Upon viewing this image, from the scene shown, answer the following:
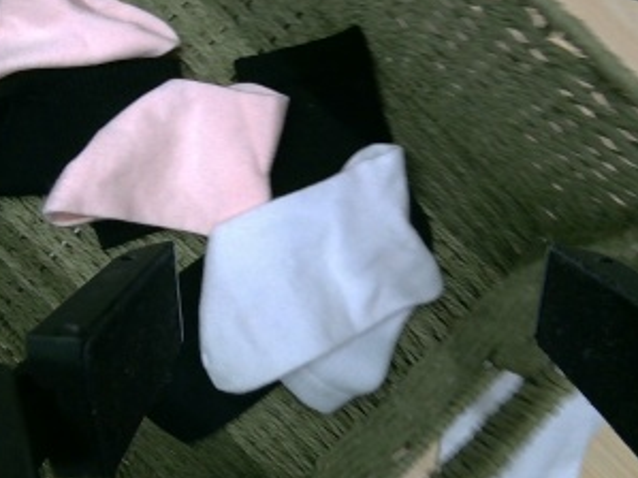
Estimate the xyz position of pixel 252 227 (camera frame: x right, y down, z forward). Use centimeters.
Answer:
(-3.3, -0.6, 23.5)

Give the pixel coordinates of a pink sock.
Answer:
[169,152]

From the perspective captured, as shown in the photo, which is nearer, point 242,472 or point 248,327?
point 248,327

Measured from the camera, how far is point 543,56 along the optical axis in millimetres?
164

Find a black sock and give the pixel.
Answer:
(336,88)

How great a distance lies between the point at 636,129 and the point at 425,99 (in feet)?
0.380

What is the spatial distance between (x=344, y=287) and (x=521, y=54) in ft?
0.421

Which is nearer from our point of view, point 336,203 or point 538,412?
point 538,412

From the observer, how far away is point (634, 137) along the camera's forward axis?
0.162 meters

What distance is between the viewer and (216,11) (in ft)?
0.864

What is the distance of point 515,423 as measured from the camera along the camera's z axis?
0.147m

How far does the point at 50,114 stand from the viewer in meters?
0.245

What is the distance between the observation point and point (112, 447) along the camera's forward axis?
0.228ft

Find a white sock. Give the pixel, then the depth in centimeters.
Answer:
[314, 272], 23.2 centimeters

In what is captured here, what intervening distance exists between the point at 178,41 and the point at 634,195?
9.17 inches

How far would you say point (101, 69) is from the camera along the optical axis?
24.4 cm

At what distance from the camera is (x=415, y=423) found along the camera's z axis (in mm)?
197

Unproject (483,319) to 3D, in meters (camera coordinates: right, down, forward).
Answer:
(0.082, 0.040, 0.231)

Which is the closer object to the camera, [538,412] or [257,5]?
[538,412]

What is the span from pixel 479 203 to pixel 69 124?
0.227 meters
